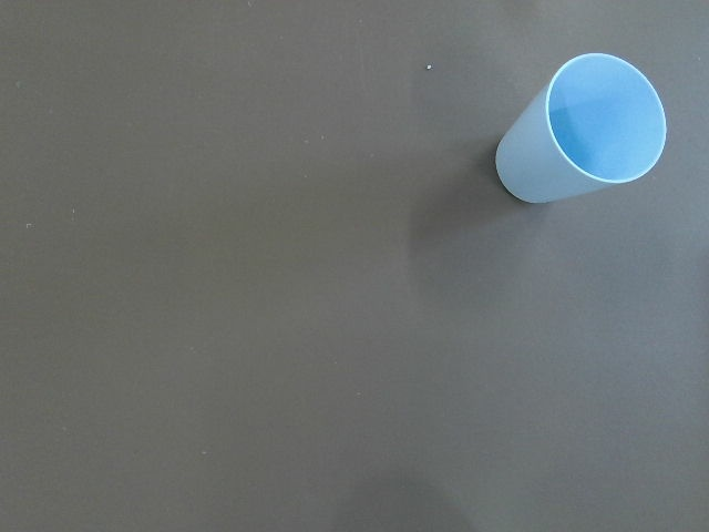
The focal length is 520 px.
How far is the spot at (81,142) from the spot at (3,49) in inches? 2.9 inches.
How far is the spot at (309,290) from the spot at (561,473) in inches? 8.1 inches.
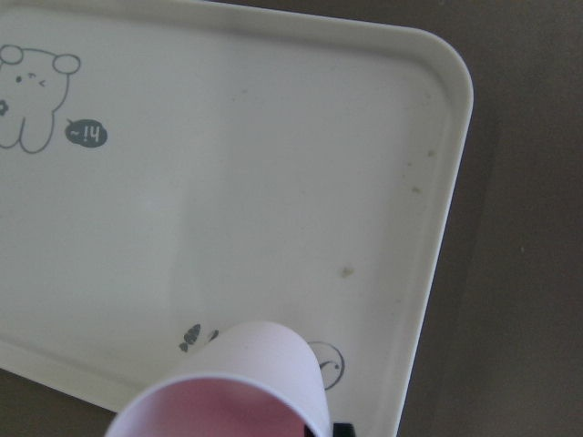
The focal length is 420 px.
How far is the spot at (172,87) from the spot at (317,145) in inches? 3.5 inches.
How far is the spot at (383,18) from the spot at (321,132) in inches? 2.6 inches.
